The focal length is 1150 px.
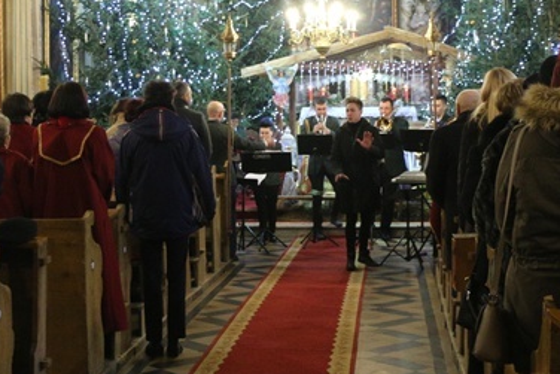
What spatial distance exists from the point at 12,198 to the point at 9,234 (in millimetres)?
1317

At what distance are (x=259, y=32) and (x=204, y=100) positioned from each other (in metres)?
7.52

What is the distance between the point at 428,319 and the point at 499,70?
11.1 feet

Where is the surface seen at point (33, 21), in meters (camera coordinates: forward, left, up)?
(15.65, 3.35, 2.25)

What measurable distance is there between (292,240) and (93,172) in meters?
7.59

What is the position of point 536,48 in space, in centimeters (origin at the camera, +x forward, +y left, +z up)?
(1586, -357, 192)

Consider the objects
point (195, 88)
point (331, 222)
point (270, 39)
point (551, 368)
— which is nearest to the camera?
point (551, 368)

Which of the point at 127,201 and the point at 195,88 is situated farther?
the point at 195,88

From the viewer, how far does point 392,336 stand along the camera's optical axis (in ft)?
27.0

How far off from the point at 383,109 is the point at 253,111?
11384mm

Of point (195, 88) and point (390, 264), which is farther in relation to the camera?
point (195, 88)

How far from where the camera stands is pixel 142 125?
7290mm

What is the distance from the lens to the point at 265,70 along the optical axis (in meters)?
20.3

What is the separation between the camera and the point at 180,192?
23.9 feet

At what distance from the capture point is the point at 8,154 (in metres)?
6.66

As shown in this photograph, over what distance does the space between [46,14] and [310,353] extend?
9.85 metres

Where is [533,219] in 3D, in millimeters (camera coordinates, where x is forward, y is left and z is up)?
(3897, -863, -111)

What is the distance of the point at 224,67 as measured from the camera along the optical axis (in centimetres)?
2013

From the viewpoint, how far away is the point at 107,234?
22.6ft

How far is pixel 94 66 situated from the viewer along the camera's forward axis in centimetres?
1712

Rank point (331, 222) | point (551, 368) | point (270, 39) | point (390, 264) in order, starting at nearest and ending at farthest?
point (551, 368) < point (390, 264) < point (331, 222) < point (270, 39)

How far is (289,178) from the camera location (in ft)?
57.1

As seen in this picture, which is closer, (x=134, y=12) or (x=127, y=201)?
(x=127, y=201)
